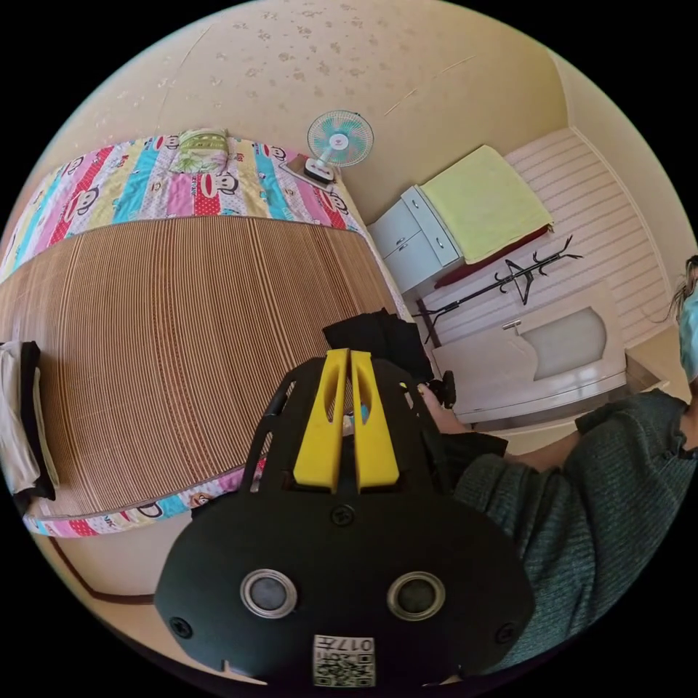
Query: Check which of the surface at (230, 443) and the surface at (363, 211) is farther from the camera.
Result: the surface at (363, 211)
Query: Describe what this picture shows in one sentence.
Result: A fisheye view of a bedroom shows a black gripper with yellow fingers in front of a bed with a striped mat and cartoon bedding, with a fan, a small cabinet, a coat rack and part of a person nearby.
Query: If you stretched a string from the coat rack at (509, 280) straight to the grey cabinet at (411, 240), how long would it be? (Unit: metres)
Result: 1.12 m
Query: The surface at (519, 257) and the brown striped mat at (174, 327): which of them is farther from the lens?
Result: the surface at (519, 257)
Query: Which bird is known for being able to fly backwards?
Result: The hummingbird
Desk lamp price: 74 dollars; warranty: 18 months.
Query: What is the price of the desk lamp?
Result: The desk lamp costs 74 dollars.
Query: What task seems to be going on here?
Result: Someone seems to be using a gripper to handle dark clothing on a bed.
